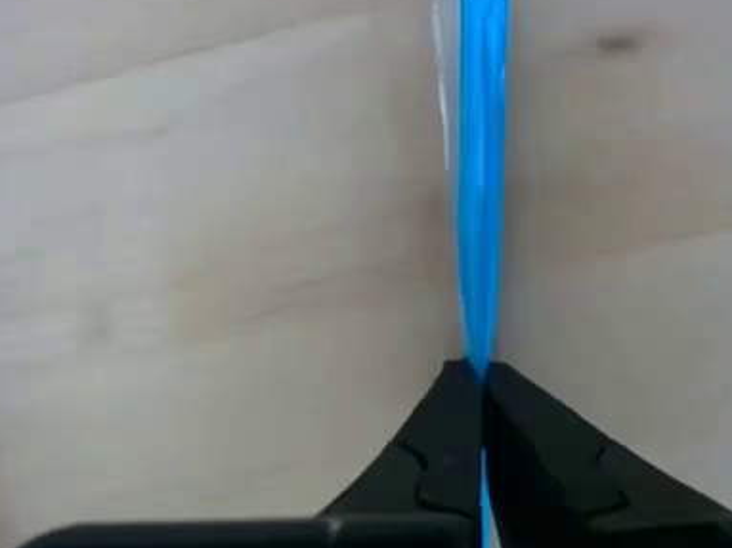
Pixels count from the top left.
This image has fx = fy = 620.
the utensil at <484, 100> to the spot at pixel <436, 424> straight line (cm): 5
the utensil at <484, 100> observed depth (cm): 9
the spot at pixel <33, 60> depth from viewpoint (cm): 9
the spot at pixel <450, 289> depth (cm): 10
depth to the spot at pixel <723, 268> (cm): 9
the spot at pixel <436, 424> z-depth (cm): 8
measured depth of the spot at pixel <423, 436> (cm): 8
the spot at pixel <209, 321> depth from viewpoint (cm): 10
